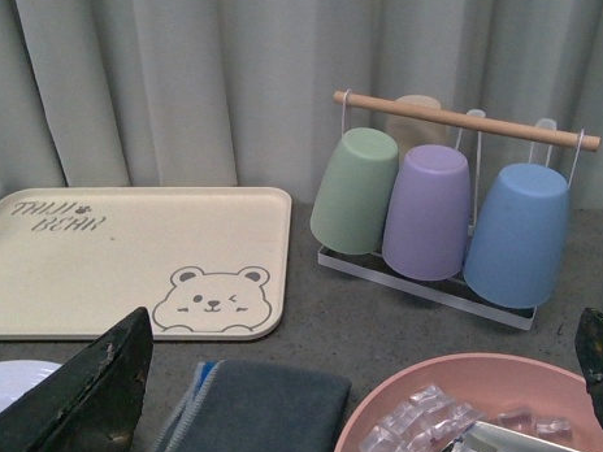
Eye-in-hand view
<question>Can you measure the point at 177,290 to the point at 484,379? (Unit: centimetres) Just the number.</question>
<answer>32.5</answer>
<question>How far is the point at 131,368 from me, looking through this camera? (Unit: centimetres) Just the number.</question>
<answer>9.1</answer>
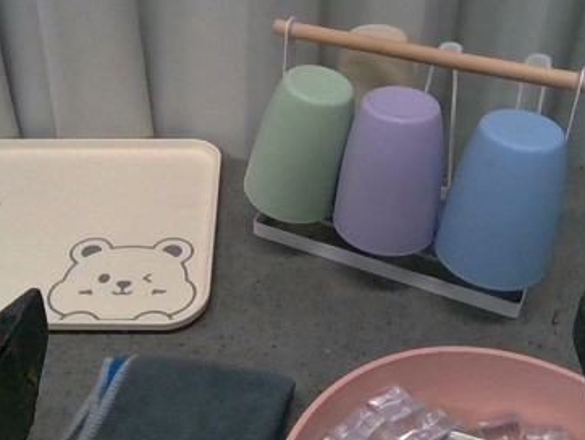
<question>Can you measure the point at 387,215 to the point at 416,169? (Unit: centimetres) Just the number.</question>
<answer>4.1</answer>
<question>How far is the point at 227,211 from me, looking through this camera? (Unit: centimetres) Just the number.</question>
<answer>62.0</answer>
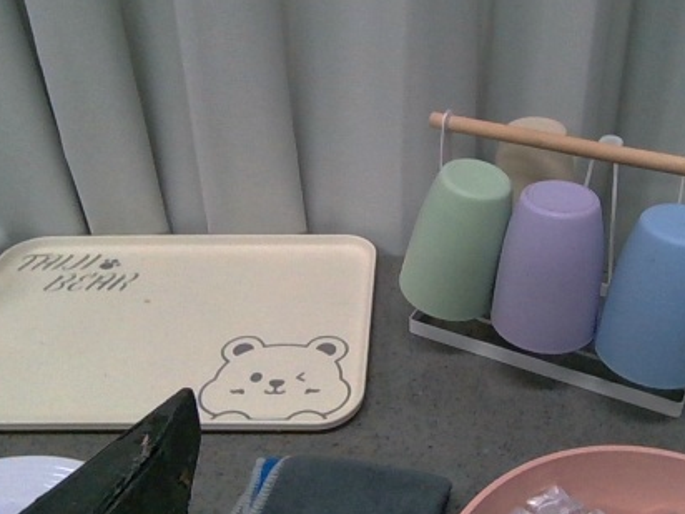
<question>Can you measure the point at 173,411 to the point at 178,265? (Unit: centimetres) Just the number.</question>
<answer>61.8</answer>
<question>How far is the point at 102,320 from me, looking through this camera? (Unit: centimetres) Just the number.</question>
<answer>62.2</answer>
